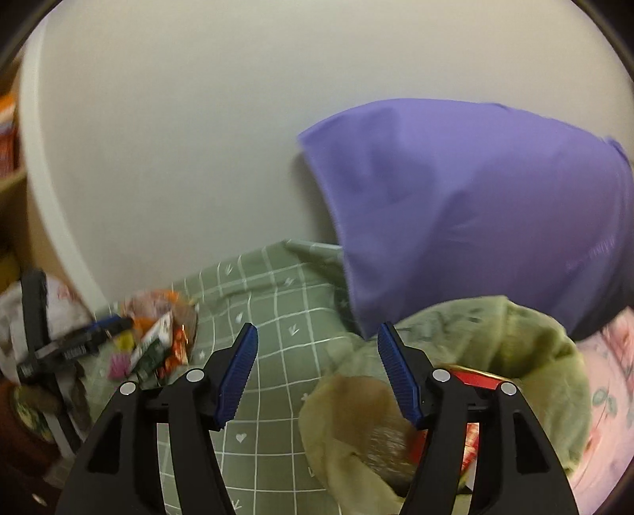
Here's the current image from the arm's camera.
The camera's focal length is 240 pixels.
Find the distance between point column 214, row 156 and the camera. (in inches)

around 13.0 in

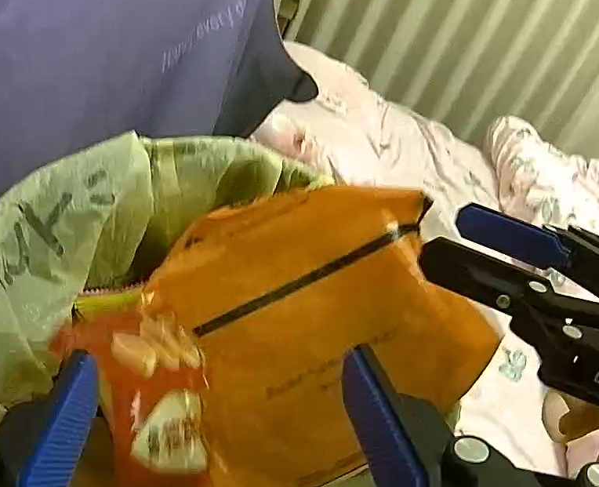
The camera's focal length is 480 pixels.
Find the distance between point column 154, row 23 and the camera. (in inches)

around 17.3 in

